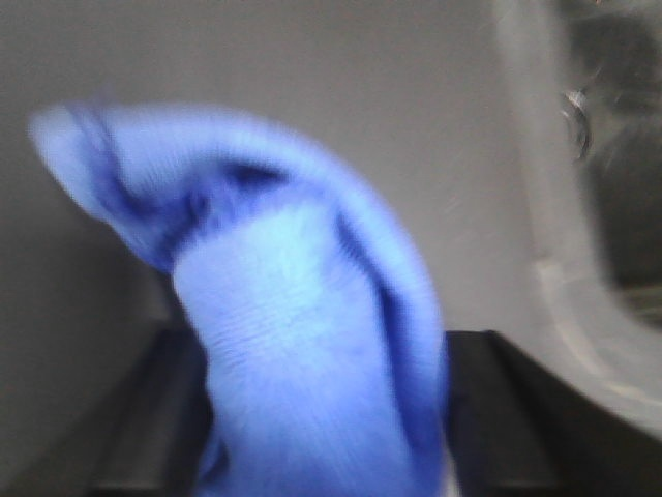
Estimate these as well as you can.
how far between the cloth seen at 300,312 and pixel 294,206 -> 2.2 cm.
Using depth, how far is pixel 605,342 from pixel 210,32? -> 16.5 cm.
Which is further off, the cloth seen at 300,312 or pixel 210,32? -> Pixel 210,32.
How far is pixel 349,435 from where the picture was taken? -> 10.2 cm.
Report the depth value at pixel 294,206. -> 10.9 cm.
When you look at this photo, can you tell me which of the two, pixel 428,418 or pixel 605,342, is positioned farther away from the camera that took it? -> Pixel 605,342.
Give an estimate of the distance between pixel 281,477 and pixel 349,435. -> 1.5 cm.
